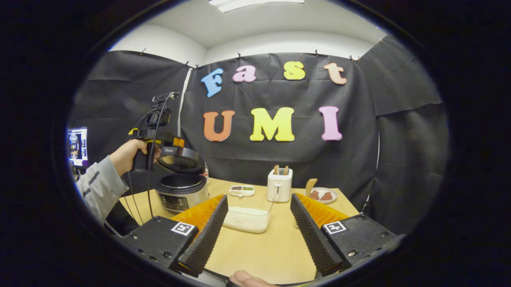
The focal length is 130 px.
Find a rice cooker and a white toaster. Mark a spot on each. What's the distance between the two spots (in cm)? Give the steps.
Rice cooker: pixel (181, 187), depth: about 40.4 cm
White toaster: pixel (279, 181), depth: about 62.5 cm
Offset across the image: about 40.2 cm
Depth offset = 62.5 - 40.4 = 22.1 cm
Straight-line distance = sqrt(offset across the image^2 + depth offset^2) = sqrt(40.2^2 + 22.1^2) = 45.9 cm
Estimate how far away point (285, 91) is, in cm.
100.3
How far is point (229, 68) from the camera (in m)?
1.123
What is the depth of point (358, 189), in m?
0.765
